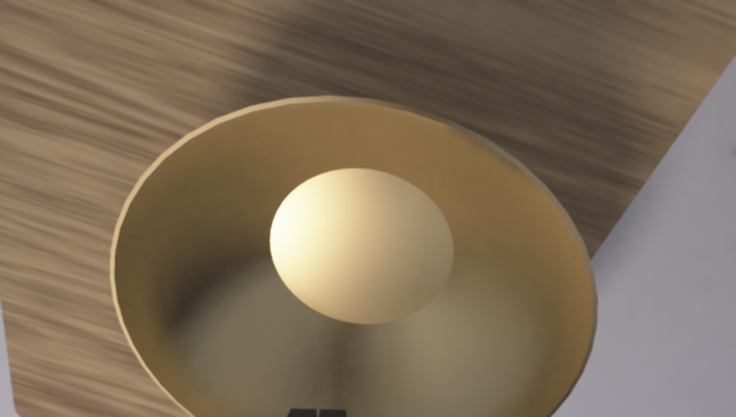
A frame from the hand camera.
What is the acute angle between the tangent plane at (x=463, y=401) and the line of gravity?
~33 deg
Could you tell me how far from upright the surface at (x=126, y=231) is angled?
~13 deg
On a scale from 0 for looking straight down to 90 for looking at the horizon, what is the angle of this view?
~28 deg
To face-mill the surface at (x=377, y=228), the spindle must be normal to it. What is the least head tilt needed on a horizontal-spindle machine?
~90 deg
